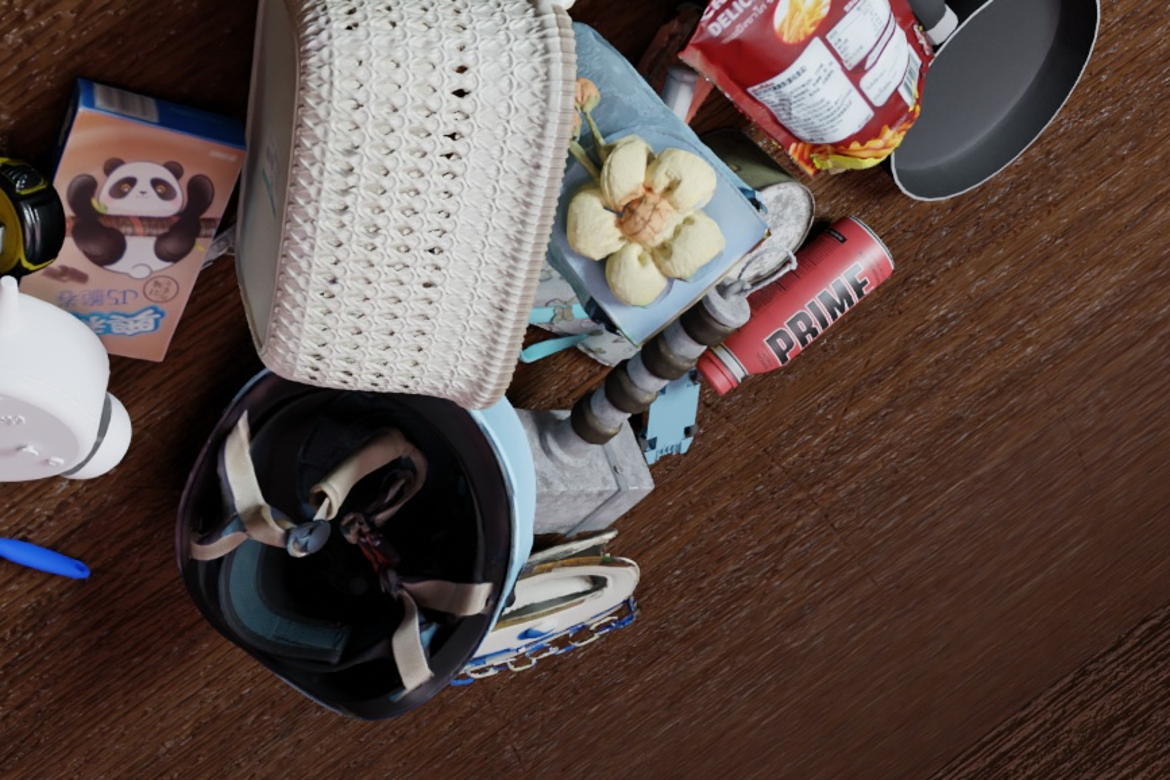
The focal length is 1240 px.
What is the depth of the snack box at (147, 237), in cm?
66.7
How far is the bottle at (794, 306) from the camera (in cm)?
100.9
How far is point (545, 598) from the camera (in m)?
0.996
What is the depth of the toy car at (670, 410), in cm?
106.6
